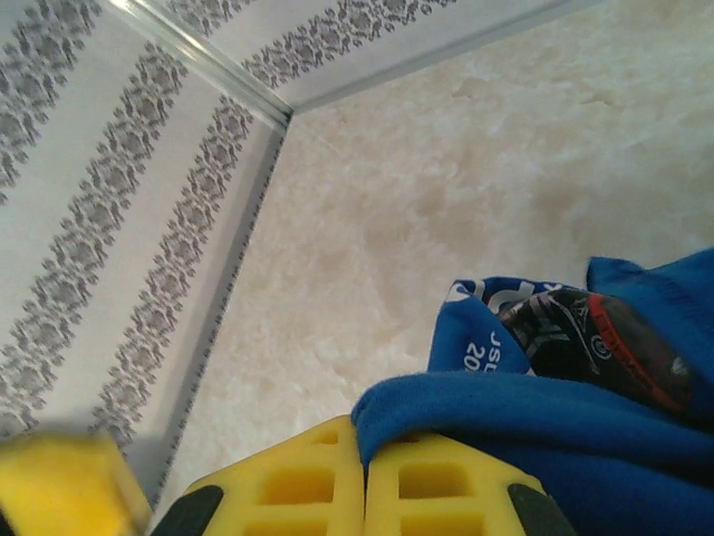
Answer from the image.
Operator: Is the spot at (397, 64) less than 11 inches from the camera? Reply YES or NO.
Robot: NO
Operator: Is the spot at (245, 519) less than 1 inch from the camera? Reply YES or NO.
Robot: NO
Operator: Is the spot at (413, 400) less than 4 inches from the camera? Reply YES or NO.
Robot: YES
Operator: Is the spot at (89, 266) less than 31 inches from the camera? Reply YES or NO.
Robot: YES
Operator: Is the spot at (478, 217) less than 8 inches from the camera? Reply YES or NO.
Robot: NO
Operator: Is the spot at (597, 80) less than 30 inches from the camera? Reply YES or NO.
Robot: YES
Operator: Estimate how far from the lens the spot at (92, 97) is. (in inches) Round it.
Robot: 24 inches
